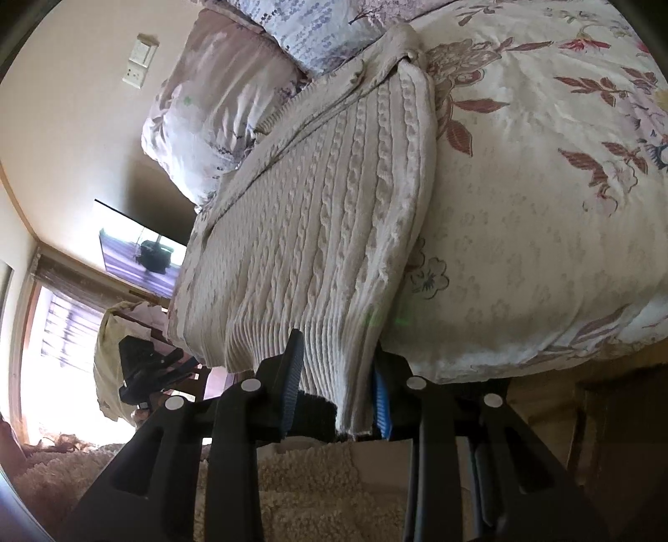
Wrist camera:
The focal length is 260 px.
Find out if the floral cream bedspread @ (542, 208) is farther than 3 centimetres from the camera Yes.
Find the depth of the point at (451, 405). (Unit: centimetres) ~6.7 centimetres.
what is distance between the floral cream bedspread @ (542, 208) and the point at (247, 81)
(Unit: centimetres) ~54.9 centimetres.
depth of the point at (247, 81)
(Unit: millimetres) ~401 millimetres.
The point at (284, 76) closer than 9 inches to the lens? No.
